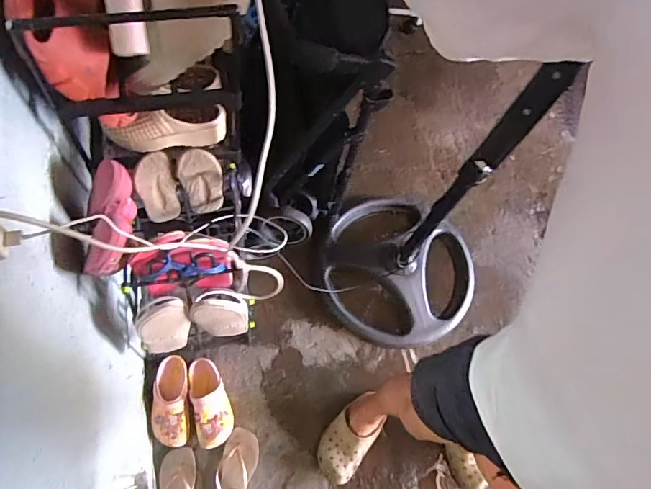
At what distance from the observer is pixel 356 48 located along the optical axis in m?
0.791

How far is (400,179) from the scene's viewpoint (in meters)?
1.632

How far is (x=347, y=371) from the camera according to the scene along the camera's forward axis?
4.307 feet

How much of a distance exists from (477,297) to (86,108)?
1.171 meters

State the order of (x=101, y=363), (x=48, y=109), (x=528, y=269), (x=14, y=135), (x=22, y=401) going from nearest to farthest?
(x=22, y=401) → (x=14, y=135) → (x=48, y=109) → (x=101, y=363) → (x=528, y=269)

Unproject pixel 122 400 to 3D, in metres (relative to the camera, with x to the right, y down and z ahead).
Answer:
(-0.470, 0.363, 1.009)

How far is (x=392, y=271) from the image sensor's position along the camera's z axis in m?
1.355

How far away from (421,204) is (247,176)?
2.251 ft

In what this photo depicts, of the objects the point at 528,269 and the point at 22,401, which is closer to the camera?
the point at 22,401

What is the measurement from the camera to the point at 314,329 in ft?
4.412

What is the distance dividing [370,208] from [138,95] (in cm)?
87.5

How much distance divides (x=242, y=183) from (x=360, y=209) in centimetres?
53.1

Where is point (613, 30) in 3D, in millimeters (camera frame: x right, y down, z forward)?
(146, -109, 264)

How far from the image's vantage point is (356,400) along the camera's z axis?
124.9 cm

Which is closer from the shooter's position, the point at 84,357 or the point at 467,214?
the point at 84,357

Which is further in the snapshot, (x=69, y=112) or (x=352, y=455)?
(x=352, y=455)

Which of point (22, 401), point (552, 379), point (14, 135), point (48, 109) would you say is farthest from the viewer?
point (48, 109)

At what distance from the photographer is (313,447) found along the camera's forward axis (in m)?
1.228

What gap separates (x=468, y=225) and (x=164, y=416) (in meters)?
1.094

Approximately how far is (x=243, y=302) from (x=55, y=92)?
0.484 meters

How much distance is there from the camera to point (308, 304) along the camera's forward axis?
1.360 metres

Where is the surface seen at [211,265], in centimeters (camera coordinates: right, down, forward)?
(-20.3, 3.7, 80.5)

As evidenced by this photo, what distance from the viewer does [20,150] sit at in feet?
2.176
